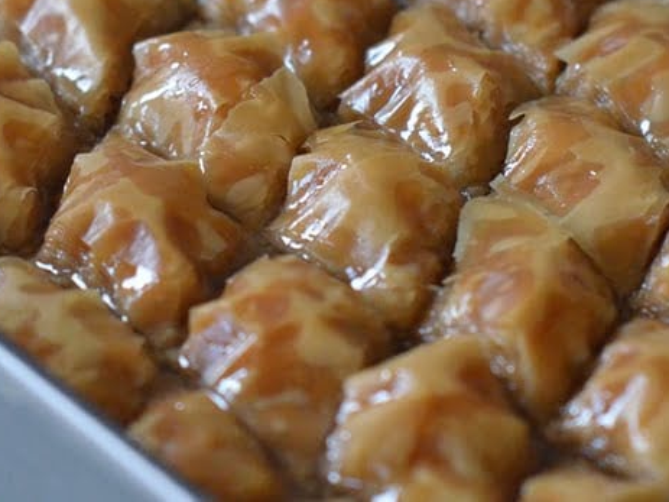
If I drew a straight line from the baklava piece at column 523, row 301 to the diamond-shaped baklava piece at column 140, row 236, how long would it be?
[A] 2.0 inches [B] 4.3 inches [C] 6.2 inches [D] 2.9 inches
D
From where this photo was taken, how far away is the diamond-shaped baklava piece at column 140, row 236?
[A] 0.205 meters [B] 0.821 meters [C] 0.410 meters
C
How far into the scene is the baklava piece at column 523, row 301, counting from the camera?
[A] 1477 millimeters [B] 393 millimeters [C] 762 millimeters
B
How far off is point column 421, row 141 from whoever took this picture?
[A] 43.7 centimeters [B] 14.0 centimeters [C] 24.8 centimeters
A
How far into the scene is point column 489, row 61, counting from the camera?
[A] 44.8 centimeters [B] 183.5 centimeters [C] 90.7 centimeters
A
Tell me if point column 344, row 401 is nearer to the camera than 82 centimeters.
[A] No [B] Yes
B
